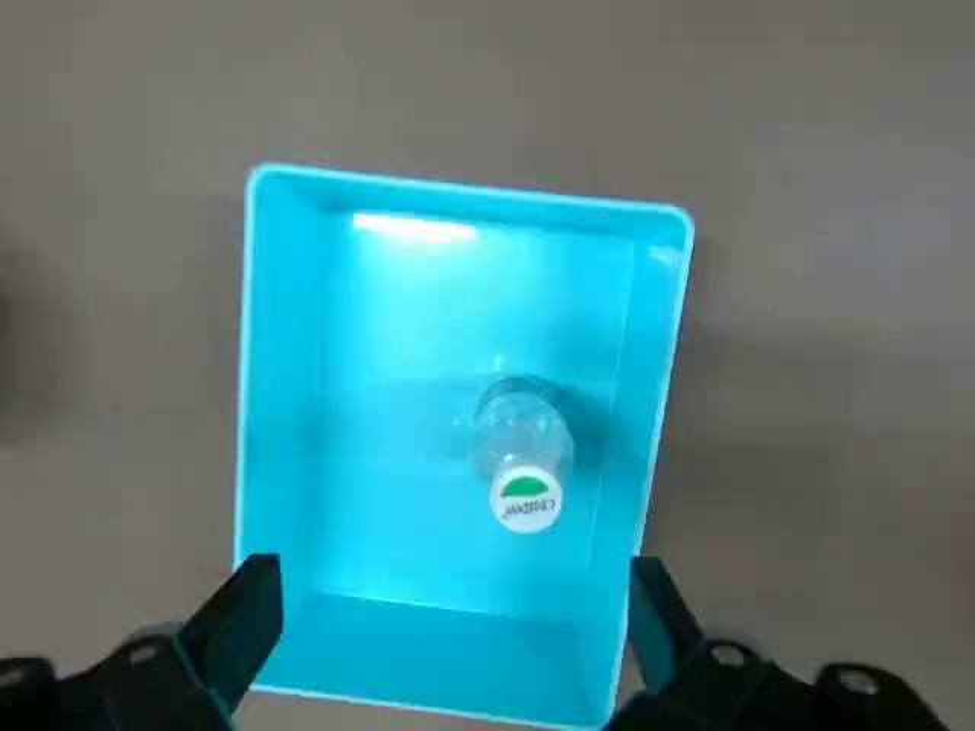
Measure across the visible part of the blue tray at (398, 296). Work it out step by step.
Real size ~ 24.0 cm
Edges: (240, 427), (650, 470)
Size in the image = sqrt((650 - 240)**2 + (470 - 427)**2) = 412 px
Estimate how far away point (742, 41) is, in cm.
38.3
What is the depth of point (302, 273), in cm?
39.5
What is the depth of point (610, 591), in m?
0.383
